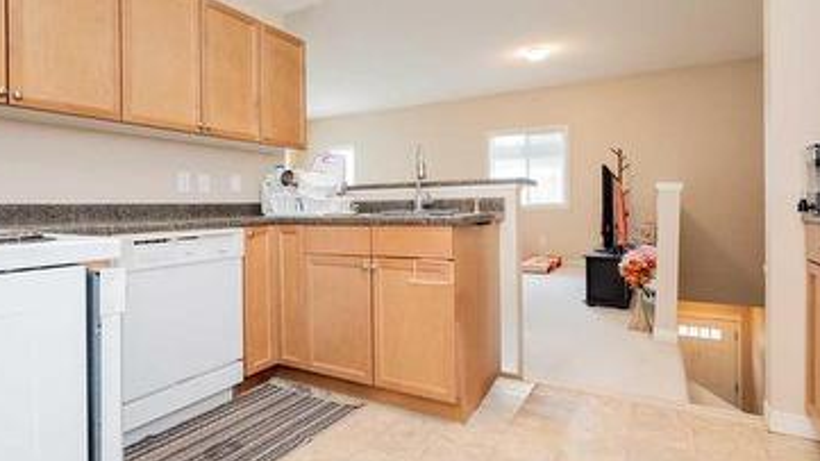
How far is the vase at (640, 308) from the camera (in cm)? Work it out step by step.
Opposite edges: (644, 289), (639, 332)
Physical size ≈ 34.1 cm
Size in the image = √((644 − 639)² + (332 − 289)²) = 43 px
Focal length ≈ 460 px
Distance from the camera = focal length × physical size / size in the image = 460 × 34.1 / 43 = 364.8 cm
